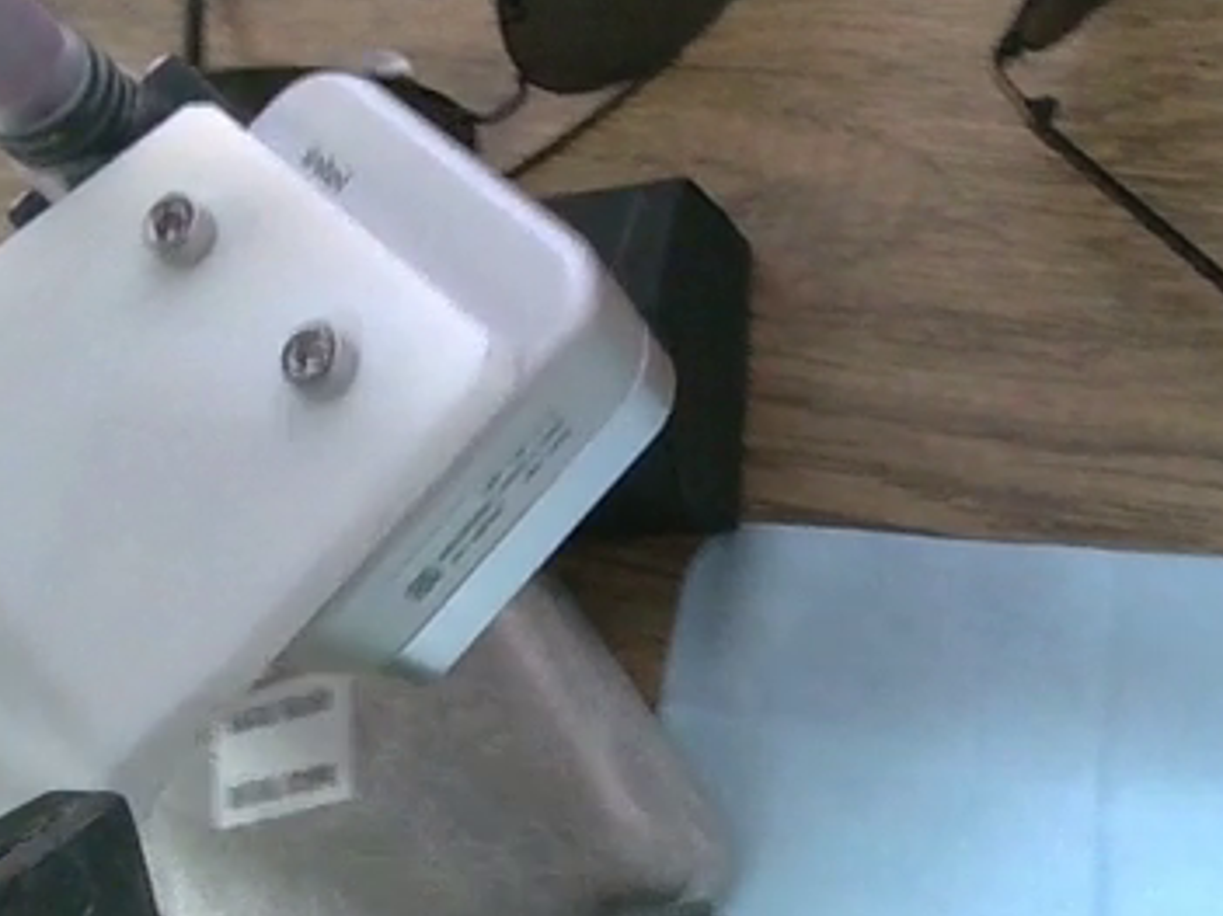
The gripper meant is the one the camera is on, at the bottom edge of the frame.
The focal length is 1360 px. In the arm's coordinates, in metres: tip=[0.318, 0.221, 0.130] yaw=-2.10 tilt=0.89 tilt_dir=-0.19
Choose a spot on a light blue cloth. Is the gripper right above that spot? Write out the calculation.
Light blue cloth: pixel (1067, 806)
Where the gripper would land: (1080, 908)
Gap right in the picture ≈ -0.001 m
Gap up in the picture ≈ 0.013 m
Picture right, in the arm's axes = (cos(yaw), sin(yaw)) = (cos(-2.10), sin(-2.10)) = (-0.505, -0.863)
Picture up, in the arm's axes = (-sin(yaw), cos(yaw)) = (0.863, -0.505)
Move = gap right · picture right + gap up · picture up = -0.001 · (-0.505, -0.863) + 0.013 · (0.863, -0.505) = (0.012, -0.006) m
Goal = tip + move = (0.318, 0.221) + (0.012, -0.006) = (0.330, 0.215) m
Length of the move = √(0.012² + (-0.006)²) = 0.013 m
Lined up (within 0.02 m)? 0.013 < 0.02, so yes
